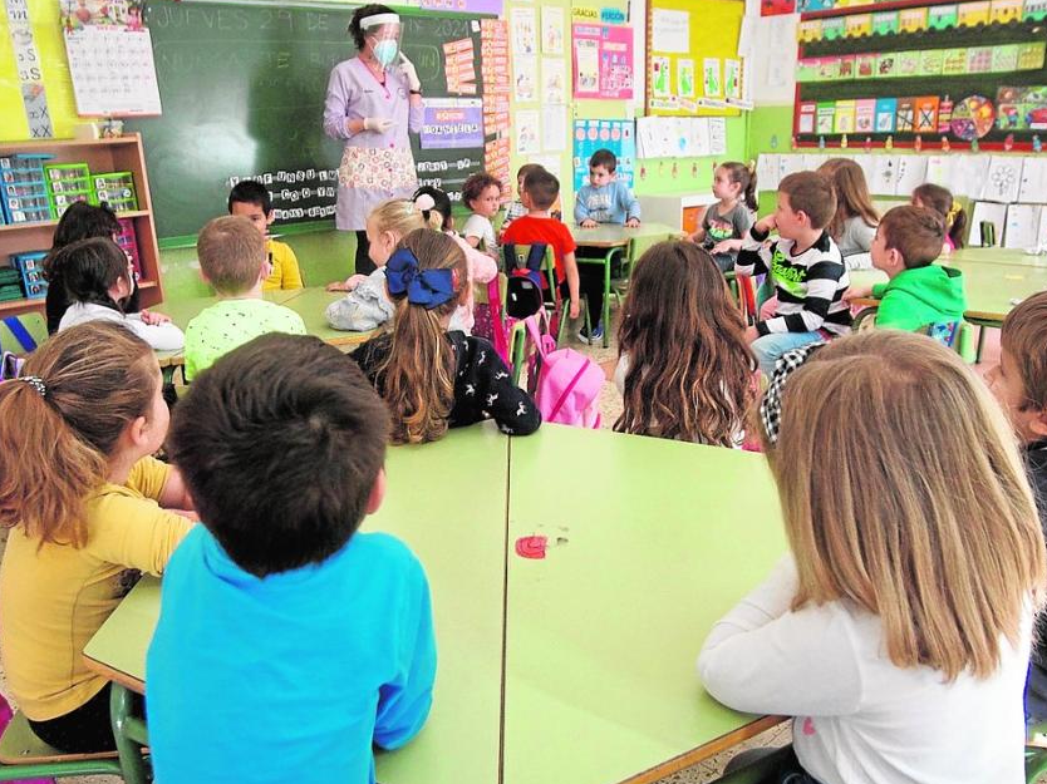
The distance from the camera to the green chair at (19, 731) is 1.68 metres.
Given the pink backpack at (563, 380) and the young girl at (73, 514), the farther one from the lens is the pink backpack.
